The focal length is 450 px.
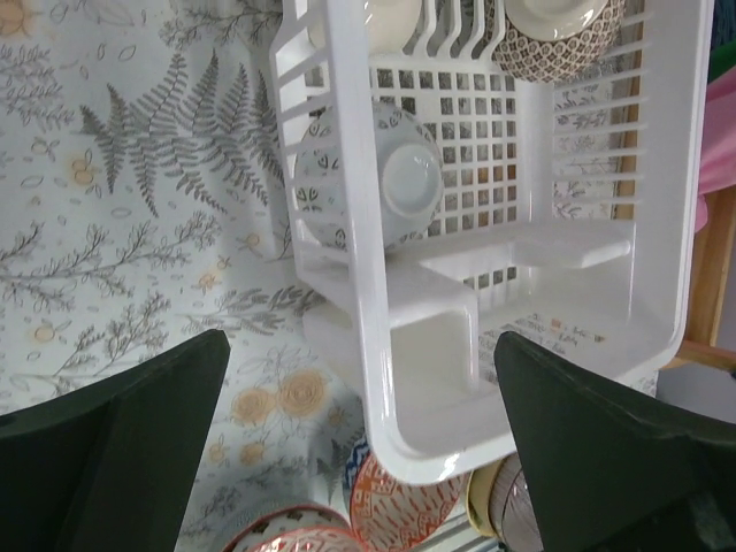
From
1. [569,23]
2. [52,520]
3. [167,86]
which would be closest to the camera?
[52,520]

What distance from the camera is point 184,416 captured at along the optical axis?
0.116 metres

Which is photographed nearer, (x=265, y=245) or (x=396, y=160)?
(x=396, y=160)

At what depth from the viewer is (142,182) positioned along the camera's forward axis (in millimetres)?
271

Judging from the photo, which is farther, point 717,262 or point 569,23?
point 717,262

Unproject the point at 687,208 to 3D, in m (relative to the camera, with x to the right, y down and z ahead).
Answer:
(0.249, -0.059, 0.348)

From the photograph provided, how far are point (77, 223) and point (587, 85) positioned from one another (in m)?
0.403

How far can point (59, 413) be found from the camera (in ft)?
0.261

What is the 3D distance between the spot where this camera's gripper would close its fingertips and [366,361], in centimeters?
5.7

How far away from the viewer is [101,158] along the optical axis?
258mm

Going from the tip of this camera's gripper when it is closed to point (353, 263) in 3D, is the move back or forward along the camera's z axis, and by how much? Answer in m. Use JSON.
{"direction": "forward", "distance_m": 0.044}

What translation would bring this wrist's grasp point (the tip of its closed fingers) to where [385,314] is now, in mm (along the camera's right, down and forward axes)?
(11, -4, 55)

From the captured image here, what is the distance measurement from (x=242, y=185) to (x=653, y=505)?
0.288 meters

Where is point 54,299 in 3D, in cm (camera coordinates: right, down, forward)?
(-18.3, 0.9, 25.6)

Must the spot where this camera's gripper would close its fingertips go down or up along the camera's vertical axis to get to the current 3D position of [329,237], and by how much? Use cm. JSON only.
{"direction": "up", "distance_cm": 5.1}

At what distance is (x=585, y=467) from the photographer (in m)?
0.090

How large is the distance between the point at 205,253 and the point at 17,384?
12.9 cm

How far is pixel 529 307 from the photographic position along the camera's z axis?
1.482ft

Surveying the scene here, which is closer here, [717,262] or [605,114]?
[605,114]

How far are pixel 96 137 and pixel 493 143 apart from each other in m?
0.313

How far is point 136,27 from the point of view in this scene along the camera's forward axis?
0.257 meters

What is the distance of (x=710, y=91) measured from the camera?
438 mm

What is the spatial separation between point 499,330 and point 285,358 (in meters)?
0.198

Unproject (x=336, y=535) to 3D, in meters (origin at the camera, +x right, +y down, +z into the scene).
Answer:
(-0.023, 0.166, 0.293)

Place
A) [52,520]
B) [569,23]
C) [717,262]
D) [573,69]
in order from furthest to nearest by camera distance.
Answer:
1. [717,262]
2. [573,69]
3. [569,23]
4. [52,520]

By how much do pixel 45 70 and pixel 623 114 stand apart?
1.349 ft

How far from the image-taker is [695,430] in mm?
68
